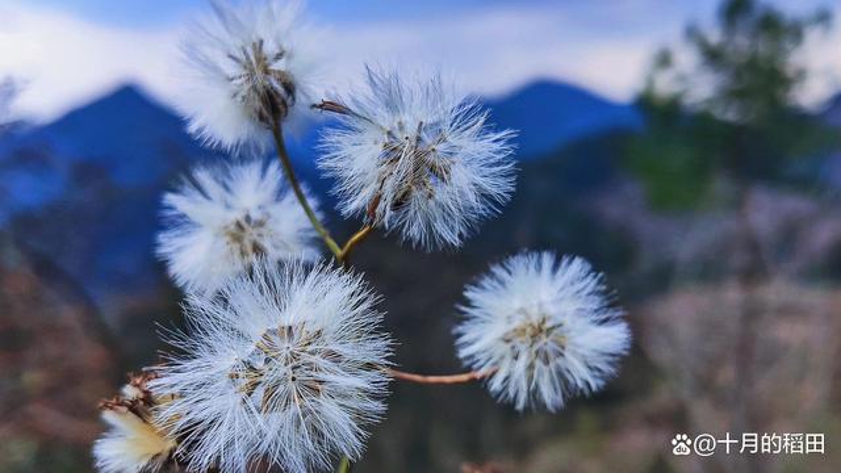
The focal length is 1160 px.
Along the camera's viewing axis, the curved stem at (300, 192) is 124 mm out.
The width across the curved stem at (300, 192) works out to 1 mm.
